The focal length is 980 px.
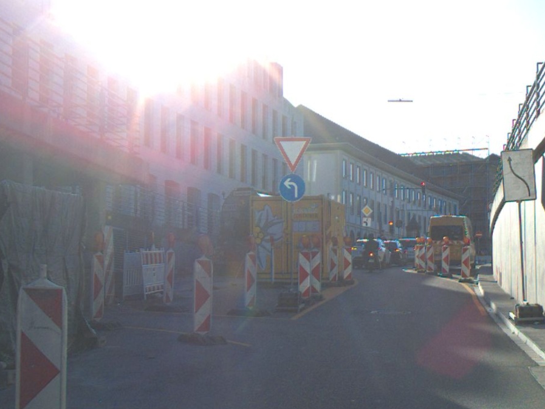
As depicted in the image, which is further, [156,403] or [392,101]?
[392,101]

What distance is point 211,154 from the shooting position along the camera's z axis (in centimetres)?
6541

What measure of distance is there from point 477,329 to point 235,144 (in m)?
54.1

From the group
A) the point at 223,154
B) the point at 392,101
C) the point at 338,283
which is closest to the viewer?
the point at 338,283

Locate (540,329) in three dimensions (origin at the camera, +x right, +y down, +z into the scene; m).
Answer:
(4.26, 1.90, 15.28)

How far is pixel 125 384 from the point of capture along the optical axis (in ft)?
33.9

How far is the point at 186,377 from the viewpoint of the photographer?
10.9m

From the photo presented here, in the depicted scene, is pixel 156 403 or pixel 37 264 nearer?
pixel 156 403

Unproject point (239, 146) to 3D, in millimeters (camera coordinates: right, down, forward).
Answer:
(-2303, -3942, 70574)

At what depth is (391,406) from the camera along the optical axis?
885 centimetres

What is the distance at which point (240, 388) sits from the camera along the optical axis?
996 centimetres

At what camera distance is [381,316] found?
19405mm

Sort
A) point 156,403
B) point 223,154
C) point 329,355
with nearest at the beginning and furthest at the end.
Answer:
point 156,403, point 329,355, point 223,154

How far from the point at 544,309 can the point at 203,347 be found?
246 inches

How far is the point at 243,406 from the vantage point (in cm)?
901

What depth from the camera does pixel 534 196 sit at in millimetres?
17369

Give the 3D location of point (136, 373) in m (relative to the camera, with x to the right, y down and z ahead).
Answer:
(-1.50, 1.80, 11.13)

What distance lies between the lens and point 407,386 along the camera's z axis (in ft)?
33.2

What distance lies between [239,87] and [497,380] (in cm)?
6137

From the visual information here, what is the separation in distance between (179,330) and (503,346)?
5.33 metres

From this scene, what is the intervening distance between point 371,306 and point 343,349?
8371 millimetres

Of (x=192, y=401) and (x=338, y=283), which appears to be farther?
(x=338, y=283)

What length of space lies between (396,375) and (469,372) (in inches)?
34.5
